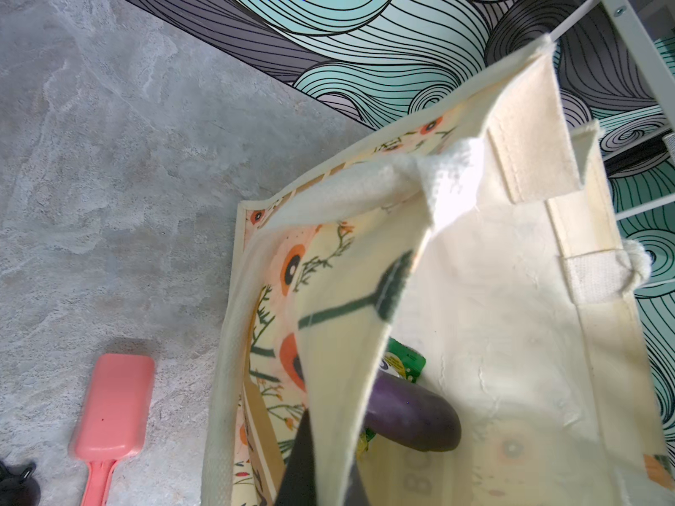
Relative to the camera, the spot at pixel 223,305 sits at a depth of 32 cm.
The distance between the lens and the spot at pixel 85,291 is 25 cm.
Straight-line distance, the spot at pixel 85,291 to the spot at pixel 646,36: 53 cm.
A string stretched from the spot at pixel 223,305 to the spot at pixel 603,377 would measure 35 cm.
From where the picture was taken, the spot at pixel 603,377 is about 23 cm away.
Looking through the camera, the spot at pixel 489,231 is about 25 cm away.
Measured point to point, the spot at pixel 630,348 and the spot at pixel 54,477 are 45 cm apart.
